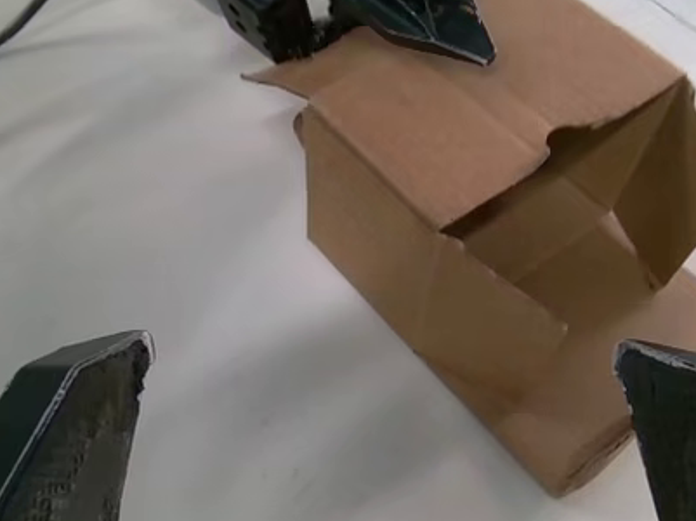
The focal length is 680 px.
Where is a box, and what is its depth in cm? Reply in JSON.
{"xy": [505, 188], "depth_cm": 18.4}
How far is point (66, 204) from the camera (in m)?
0.27
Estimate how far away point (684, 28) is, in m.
0.32
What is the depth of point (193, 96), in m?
0.29
